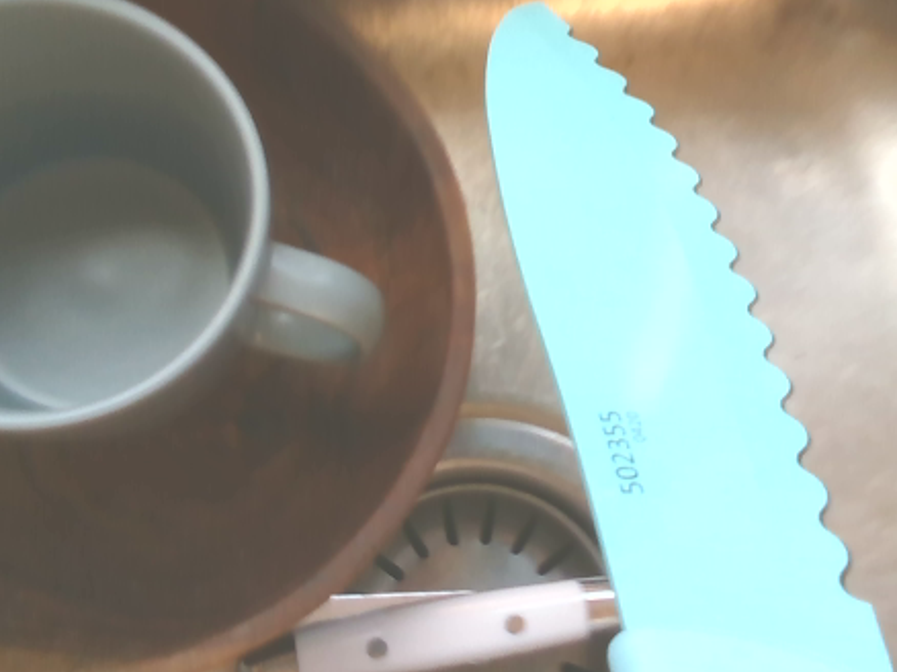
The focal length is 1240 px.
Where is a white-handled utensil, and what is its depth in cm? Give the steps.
Location: (445, 632)
Endpoints: (450, 594), (462, 667)
Size in the image = sqrt((462 - 450)^2 + (667 - 594)^2) = 74 px
Real size ≈ 1.7 cm
Distance from the camera = focal length * real size / size in the image = 1240 * 1.7 / 74 = 28.5 cm
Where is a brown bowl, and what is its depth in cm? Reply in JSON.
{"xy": [375, 447], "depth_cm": 29.2}
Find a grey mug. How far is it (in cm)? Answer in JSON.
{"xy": [39, 214], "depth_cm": 28.5}
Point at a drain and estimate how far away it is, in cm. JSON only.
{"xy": [467, 582], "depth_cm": 32.1}
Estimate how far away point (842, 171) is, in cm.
35.5
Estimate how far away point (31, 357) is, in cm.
27.5
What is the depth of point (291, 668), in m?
0.293
